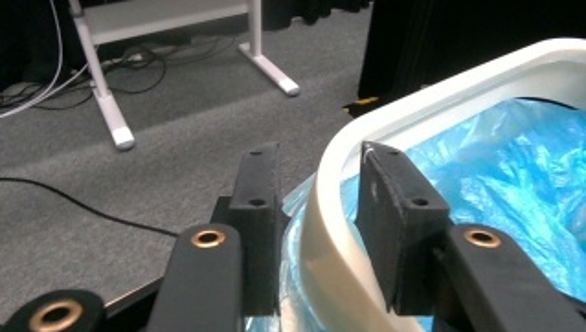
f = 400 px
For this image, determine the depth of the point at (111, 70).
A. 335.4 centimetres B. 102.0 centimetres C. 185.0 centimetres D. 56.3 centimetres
C
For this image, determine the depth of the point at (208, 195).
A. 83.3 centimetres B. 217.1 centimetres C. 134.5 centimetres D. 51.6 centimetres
C
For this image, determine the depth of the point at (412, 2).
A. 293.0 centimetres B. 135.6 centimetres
B
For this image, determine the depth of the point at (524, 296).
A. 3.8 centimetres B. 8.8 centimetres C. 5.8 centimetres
C
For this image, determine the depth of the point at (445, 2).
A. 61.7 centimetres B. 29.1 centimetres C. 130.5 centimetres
C
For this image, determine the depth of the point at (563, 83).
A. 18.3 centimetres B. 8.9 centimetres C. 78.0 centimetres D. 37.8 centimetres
A
